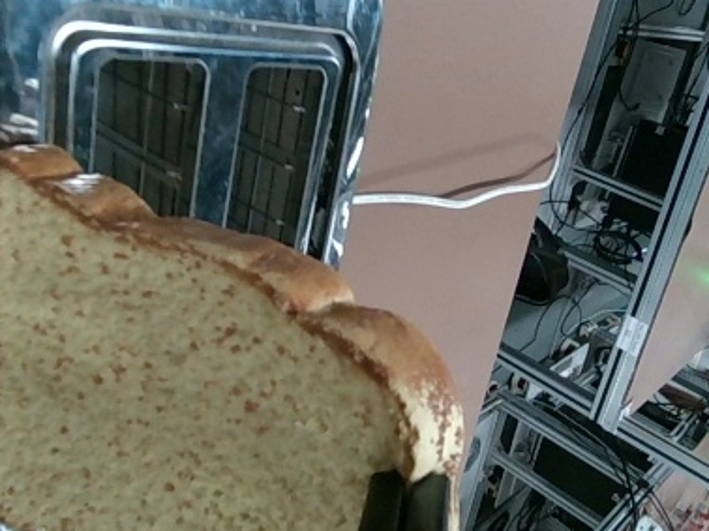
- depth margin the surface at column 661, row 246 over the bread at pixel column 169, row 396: 114.8cm
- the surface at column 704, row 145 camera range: 124.3cm
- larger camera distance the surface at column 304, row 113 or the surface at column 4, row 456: the surface at column 304, row 113
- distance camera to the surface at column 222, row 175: 26.1cm
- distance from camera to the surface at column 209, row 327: 18.1cm
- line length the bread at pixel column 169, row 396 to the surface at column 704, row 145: 127.4cm
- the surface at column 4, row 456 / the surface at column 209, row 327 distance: 10.6cm
